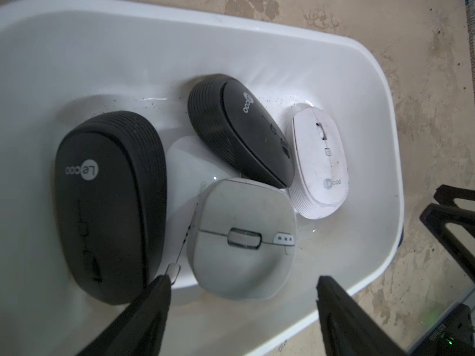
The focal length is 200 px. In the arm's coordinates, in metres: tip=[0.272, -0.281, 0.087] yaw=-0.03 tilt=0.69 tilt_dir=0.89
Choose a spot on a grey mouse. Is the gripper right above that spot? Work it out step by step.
Grey mouse: pixel (242, 237)
Spot straight below the gripper: (241, 280)
Gap right in the image: about 0.000 m
Gap up in the image: about 0.020 m
Image right, in the arm's axes = (cos(yaw), sin(yaw)) = (cos(-0.03), sin(-0.03)) = (1.000, -0.030)
Image up, in the arm's axes = (-sin(yaw), cos(yaw)) = (0.030, 1.000)
Move = gap right * image right + gap up * image up = 0.000 * (1.000, -0.030) + 0.020 * (0.030, 1.000) = (0.001, 0.020) m
Goal = tip + move = (0.272, -0.281) + (0.001, 0.020) = (0.273, -0.261) m
Distance to move = sqrt(0.001^2 + 0.020^2) = 0.02002 m
Lined up (within 0.02 m)? 0.02002 >= 0.02, so no
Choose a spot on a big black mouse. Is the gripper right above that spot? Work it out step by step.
Big black mouse: pixel (109, 200)
Spot straight below the gripper: (241, 280)
Gap right in the image: about -0.058 m
Gap up in the image: about 0.038 m
Image right, in the arm's axes = (cos(yaw), sin(yaw)) = (cos(-0.03), sin(-0.03)) = (1.000, -0.030)
Image up, in the arm's axes = (-sin(yaw), cos(yaw)) = (0.030, 1.000)
Move = gap right * image right + gap up * image up = -0.058 * (1.000, -0.030) + 0.038 * (0.030, 1.000) = (-0.057, 0.040) m
Goal = tip + move = (0.272, -0.281) + (-0.057, 0.040) = (0.215, -0.241) m
Distance to move = sqrt((-0.057)^2 + 0.040^2) = 0.070 m
Lined up (within 0.02 m)? 0.070 >= 0.02, so no
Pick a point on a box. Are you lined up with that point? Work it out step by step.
Box: pixel (94, 46)
Spot straight below the gripper: (241, 280)
Gap right in the image: about -0.065 m
Gap up in the image: about 0.101 m
Image right, in the arm's axes = (cos(yaw), sin(yaw)) = (cos(-0.03), sin(-0.03)) = (1.000, -0.030)
Image up, in the arm's axes = (-sin(yaw), cos(yaw)) = (0.030, 1.000)
Move = gap right * image right + gap up * image up = -0.065 * (1.000, -0.030) + 0.101 * (0.030, 1.000) = (-0.062, 0.103) m
Goal = tip + move = (0.272, -0.281) + (-0.062, 0.103) = (0.210, -0.178) m
Distance to move = sqrt((-0.062)^2 + 0.103^2) = 0.120 m
Lined up (within 0.02 m)? 0.120 >= 0.02, so no
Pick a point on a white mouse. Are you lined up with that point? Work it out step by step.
White mouse: pixel (319, 163)
Spot straight below the gripper: (241, 280)
Gap right in the image: about 0.090 m
Gap up in the image: about 0.063 m
Image right, in the arm's axes = (cos(yaw), sin(yaw)) = (cos(-0.03), sin(-0.03)) = (1.000, -0.030)
Image up, in the arm's axes = (-sin(yaw), cos(yaw)) = (0.030, 1.000)
Move = gap right * image right + gap up * image up = 0.090 * (1.000, -0.030) + 0.063 * (0.030, 1.000) = (0.092, 0.060) m
Goal = tip + move = (0.272, -0.281) + (0.092, 0.060) = (0.364, -0.221) m
Distance to move = sqrt(0.092^2 + 0.060^2) = 0.110 m
Lined up (within 0.02 m)? 0.110 >= 0.02, so no
